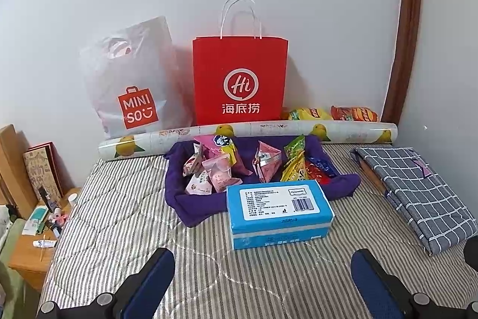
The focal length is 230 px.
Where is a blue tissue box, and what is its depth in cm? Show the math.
Position in the image: (276, 213)
Endpoints: (229, 218), (329, 205)
Size in pixels = sqrt((329 - 229)^2 + (218 - 205)^2) = 101 px
Physical size ≈ 15.5 cm
Distance = focal length * physical size / size in pixels = 230 * 15.5 / 101 = 35.3 cm
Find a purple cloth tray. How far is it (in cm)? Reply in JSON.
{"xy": [192, 209], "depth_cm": 37.5}
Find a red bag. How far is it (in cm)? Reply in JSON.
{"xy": [238, 72], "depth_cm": 50.0}
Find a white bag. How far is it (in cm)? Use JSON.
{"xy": [130, 72], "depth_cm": 40.6}
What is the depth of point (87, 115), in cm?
55.6
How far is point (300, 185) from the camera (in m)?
0.381
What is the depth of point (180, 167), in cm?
45.4
